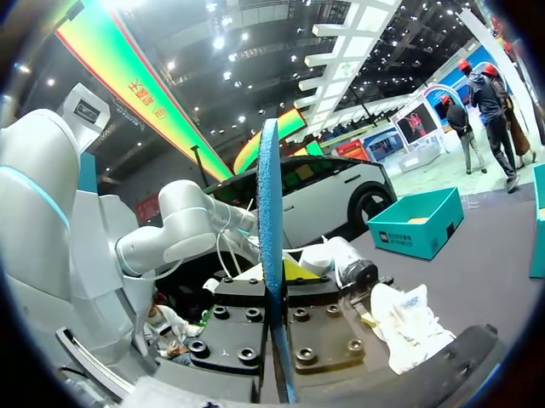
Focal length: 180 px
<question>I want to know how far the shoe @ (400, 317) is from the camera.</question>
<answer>21.1 centimetres</answer>
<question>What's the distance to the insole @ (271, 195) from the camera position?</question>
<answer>8.5 centimetres</answer>
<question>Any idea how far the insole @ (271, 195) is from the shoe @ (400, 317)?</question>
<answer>34.4 centimetres</answer>
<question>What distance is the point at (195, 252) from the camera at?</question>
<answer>39.0 centimetres</answer>
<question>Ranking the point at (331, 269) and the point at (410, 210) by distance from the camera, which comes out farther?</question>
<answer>the point at (410, 210)</answer>
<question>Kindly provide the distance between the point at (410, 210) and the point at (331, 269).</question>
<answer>61.4 centimetres</answer>
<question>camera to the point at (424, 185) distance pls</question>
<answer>339.6 centimetres</answer>
